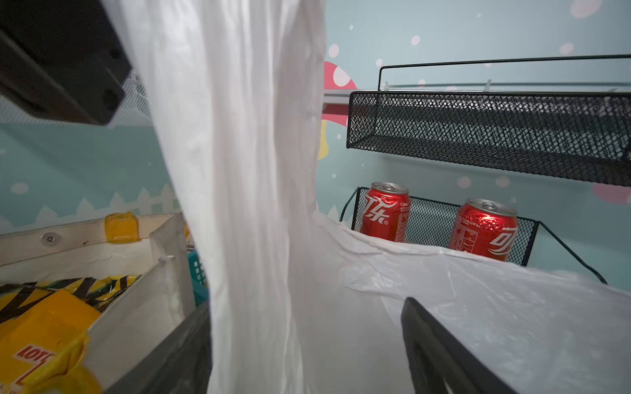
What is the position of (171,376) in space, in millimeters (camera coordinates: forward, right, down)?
(65, -41, 52)

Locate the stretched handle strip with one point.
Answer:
[239,171]

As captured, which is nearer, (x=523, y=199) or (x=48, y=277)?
(x=48, y=277)

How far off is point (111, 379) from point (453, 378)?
0.728 ft

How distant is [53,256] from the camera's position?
25.7 centimetres

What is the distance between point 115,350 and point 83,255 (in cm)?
18.8

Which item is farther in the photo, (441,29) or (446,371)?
(441,29)

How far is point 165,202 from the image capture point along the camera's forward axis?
67.4 centimetres

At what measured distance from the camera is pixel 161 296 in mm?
195

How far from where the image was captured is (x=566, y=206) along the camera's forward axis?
37.2cm

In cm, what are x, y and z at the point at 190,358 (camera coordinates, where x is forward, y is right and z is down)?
(7.5, -4.1, 5.4)

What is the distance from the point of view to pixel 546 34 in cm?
35.2

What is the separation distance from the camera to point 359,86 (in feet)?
1.696

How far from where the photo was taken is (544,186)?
1.251 ft

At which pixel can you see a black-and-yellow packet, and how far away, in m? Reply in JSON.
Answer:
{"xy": [68, 286], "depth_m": 0.256}

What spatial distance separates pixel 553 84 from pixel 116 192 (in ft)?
3.043

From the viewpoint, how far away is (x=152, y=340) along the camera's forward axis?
0.193 m

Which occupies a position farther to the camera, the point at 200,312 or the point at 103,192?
the point at 103,192

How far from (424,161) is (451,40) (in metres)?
0.216
